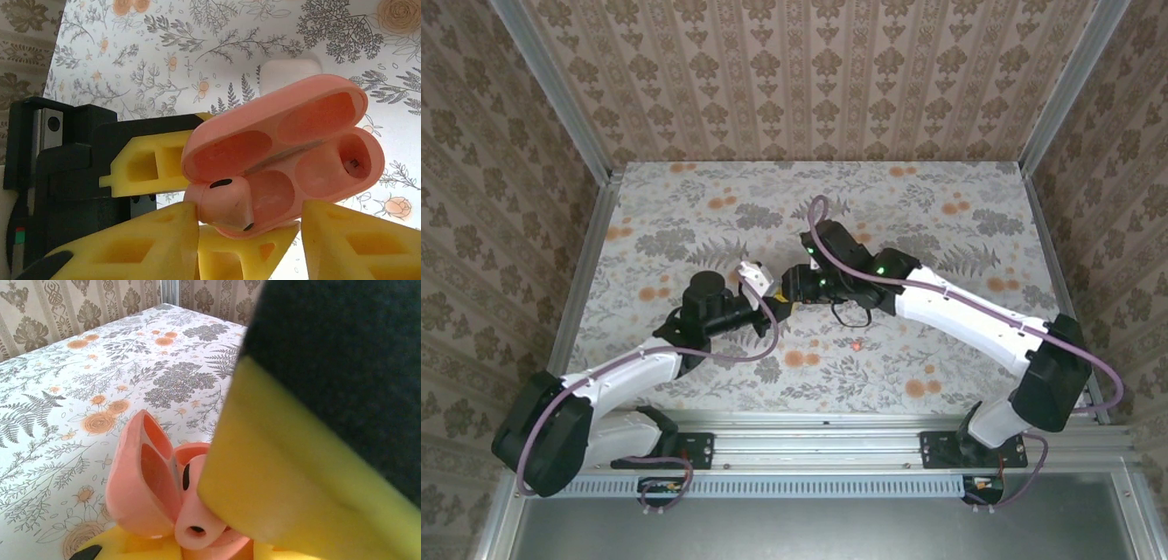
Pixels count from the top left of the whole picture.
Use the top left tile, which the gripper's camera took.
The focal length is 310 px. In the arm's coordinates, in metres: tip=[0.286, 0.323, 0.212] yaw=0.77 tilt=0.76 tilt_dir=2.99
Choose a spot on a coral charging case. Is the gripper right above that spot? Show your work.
Coral charging case: at (308, 137)
Going straight down, the gripper lands at: (250, 214)
Gap right in the picture ≈ 0.017 m
Gap up in the picture ≈ 0.024 m
Picture right, in the arm's axes = (cos(yaw), sin(yaw)) = (cos(0.77), sin(0.77)) = (0.718, 0.696)
Picture up, in the arm's axes = (-sin(yaw), cos(yaw)) = (-0.696, 0.718)
Move = gap right * picture right + gap up * picture up = 0.017 * (0.718, 0.696) + 0.024 * (-0.696, 0.718) = (-0.004, 0.029) m
New position = tip + move = (0.286, 0.323) + (-0.004, 0.029) = (0.282, 0.352) m
Length of the move = sqrt((-0.004)^2 + 0.029^2) = 0.029 m
Lined up (within 0.02 m)? 0.029 >= 0.02, so no
